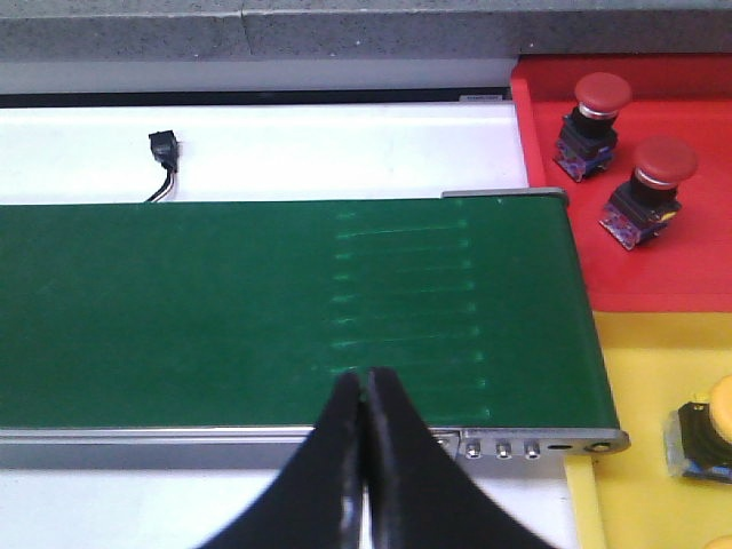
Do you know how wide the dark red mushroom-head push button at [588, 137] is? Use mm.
40 millimeters
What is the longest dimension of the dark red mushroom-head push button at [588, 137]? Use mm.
80 millimeters
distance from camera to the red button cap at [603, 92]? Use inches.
15 inches
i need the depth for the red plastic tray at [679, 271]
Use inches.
15 inches
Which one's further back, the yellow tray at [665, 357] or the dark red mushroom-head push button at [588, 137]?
The dark red mushroom-head push button
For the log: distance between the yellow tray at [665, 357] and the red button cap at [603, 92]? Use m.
0.18 meters
